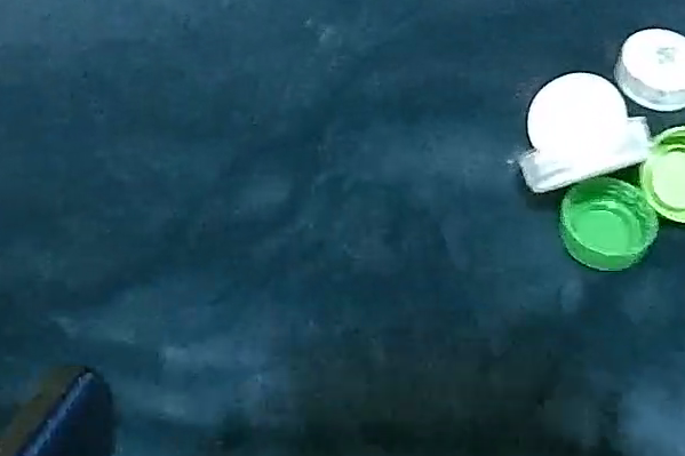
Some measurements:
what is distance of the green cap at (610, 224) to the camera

20.4 centimeters

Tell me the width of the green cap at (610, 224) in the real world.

3.0 centimeters

